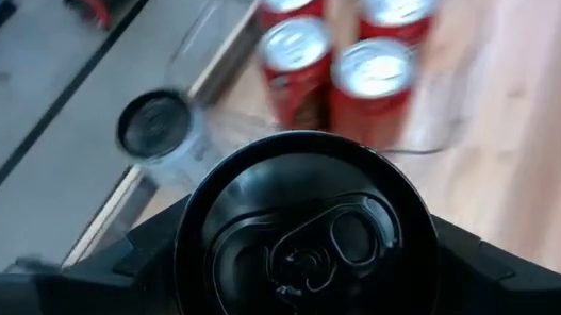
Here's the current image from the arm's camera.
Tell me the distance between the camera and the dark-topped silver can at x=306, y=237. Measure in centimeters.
7.7 centimetres

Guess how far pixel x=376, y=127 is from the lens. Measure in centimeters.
26.5 centimetres

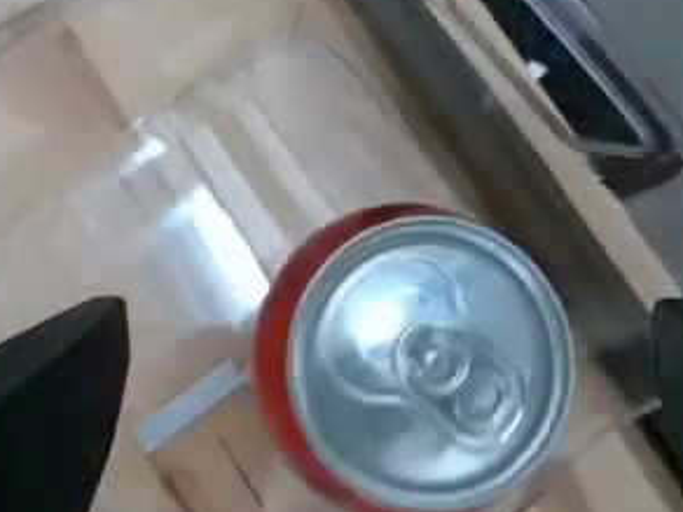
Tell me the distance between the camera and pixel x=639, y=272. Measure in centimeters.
26.1 centimetres

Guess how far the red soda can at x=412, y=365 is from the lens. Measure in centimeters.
14.0 centimetres

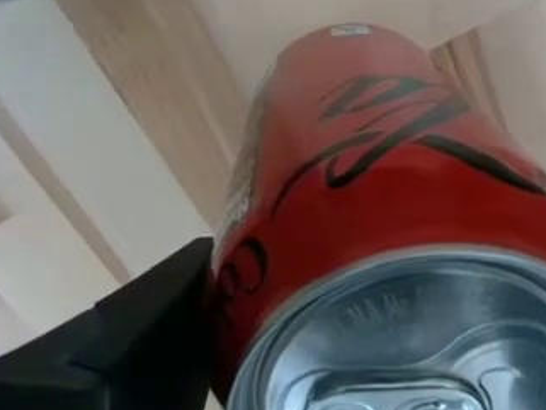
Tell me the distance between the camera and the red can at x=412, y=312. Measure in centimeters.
6.8 centimetres

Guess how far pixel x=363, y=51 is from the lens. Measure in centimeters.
12.7 centimetres

